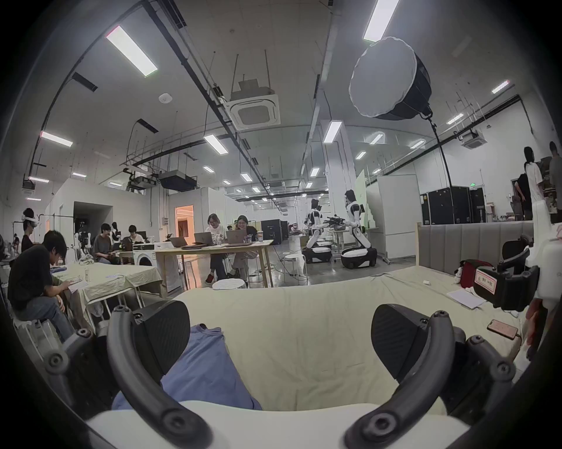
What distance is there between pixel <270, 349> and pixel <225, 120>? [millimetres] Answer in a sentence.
Between pixel <270, 349> and pixel <225, 120>, the distance is 4785 millimetres.
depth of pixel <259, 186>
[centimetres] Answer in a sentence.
The depth of pixel <259, 186> is 876.5 centimetres.
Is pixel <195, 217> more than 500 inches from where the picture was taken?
no
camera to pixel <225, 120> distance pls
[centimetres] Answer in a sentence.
From the viewpoint of this photo, pixel <225, 120> is 371.0 centimetres away.
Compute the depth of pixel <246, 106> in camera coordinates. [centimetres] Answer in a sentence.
From where the picture was taken, pixel <246, 106> is about 262.6 centimetres away.
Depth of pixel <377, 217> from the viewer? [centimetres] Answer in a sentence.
The distance between the lens and pixel <377, 217> is 330.1 centimetres.
